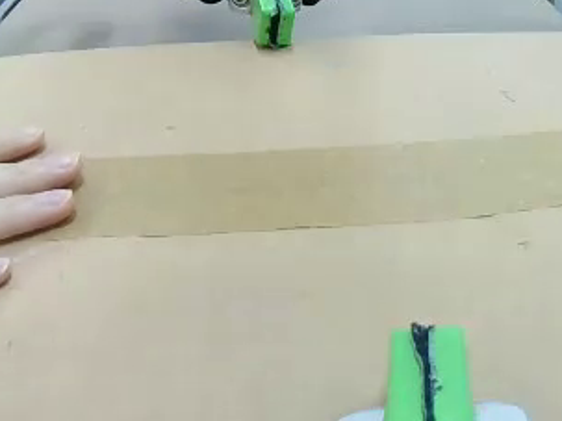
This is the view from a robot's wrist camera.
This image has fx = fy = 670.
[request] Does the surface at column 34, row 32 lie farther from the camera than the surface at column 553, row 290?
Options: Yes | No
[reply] Yes
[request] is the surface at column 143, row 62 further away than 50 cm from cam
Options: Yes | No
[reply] No
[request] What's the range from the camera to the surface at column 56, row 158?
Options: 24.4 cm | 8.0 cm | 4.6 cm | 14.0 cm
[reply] 24.4 cm
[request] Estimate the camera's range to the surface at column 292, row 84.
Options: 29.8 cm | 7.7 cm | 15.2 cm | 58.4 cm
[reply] 29.8 cm
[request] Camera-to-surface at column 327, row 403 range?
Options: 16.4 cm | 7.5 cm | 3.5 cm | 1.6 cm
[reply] 16.4 cm
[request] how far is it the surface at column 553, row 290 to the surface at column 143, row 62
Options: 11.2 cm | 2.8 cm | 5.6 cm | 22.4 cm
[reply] 22.4 cm
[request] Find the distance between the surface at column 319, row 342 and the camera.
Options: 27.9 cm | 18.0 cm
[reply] 18.0 cm
